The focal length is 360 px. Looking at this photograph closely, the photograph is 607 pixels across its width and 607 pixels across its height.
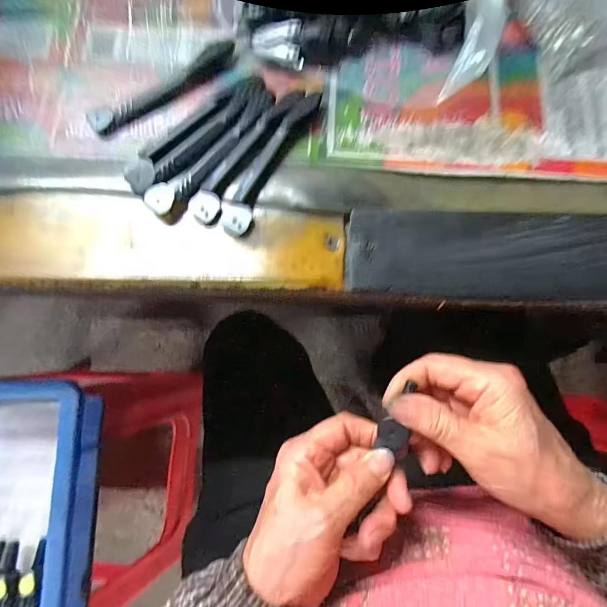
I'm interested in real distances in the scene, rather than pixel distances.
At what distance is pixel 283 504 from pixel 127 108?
26.5cm

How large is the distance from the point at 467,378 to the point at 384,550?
138mm

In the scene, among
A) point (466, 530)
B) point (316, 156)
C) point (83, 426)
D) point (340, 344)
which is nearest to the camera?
point (316, 156)

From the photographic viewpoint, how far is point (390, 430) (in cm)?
22.6

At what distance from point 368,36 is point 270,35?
0.215ft

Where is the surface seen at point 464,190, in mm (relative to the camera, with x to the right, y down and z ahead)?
(96, -67, 215)

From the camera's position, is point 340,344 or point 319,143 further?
point 340,344

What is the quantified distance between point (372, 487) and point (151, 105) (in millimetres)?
278

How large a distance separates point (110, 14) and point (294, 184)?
0.622 feet

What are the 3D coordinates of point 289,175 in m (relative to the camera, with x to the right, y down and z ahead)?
(-0.009, -0.078, 0.218)

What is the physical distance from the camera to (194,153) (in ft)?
0.711

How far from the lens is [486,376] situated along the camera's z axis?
0.677 feet

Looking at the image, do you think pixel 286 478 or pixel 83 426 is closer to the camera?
pixel 286 478

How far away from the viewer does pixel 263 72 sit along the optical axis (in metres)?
0.235

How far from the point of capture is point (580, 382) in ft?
2.704

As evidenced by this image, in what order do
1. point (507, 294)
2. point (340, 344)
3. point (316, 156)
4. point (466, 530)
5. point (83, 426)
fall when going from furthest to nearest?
point (340, 344) > point (83, 426) > point (466, 530) > point (316, 156) > point (507, 294)

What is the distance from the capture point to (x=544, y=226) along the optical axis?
0.667ft

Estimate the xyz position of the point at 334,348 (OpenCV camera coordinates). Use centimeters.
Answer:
(7.3, 10.5, 83.4)

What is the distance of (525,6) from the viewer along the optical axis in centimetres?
23.8

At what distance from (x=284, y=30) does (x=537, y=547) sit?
382mm

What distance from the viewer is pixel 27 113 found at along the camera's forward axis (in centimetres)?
23.4

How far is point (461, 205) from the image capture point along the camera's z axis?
0.697 feet

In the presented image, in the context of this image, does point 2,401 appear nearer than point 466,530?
No
